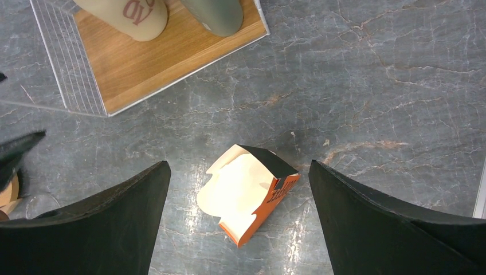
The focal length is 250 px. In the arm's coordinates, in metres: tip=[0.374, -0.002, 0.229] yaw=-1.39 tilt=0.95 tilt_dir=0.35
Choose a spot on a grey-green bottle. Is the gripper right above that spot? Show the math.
Grey-green bottle: pixel (218, 14)
Spot straight below the gripper: (261, 159)
Offset right in the image ≈ -0.059 m
Offset up in the image ≈ 0.181 m
Image right, in the arm's axes = (cos(yaw), sin(yaw)) = (cos(-1.39), sin(-1.39)) = (0.180, -0.984)
Image up, in the arm's axes = (-sin(yaw), cos(yaw)) = (0.984, 0.180)
Move = offset right × image right + offset up × image up = -0.059 × (0.180, -0.984) + 0.181 × (0.984, 0.180) = (0.167, 0.091) m
Target = tip + move = (0.374, -0.002) + (0.167, 0.091) = (0.541, 0.089) m
Length of the move = √(0.167² + 0.091²) = 0.190 m
Lined up (within 0.02 m)? 0.190 ≥ 0.02, so no
